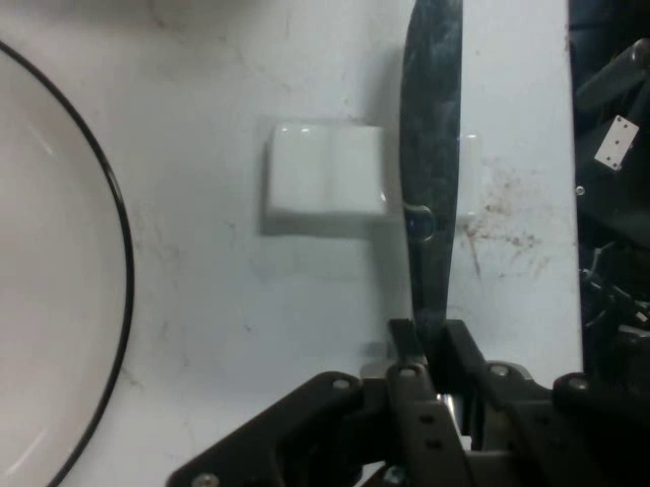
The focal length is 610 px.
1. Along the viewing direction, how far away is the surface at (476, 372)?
The z-distance from the camera to the surface at (476, 372) is 0.140 m.
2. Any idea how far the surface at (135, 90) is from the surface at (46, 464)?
A straight line from the surface at (135, 90) to the surface at (46, 464) would be 0.127 m long.
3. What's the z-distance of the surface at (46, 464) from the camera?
Relative to the camera, the surface at (46, 464) sits at a depth of 0.199 m.
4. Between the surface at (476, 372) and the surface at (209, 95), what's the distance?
The distance separating the surface at (476, 372) and the surface at (209, 95) is roughly 0.134 m.
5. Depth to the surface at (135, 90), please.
Seen from the camera, the surface at (135, 90) lies at a depth of 0.214 m.
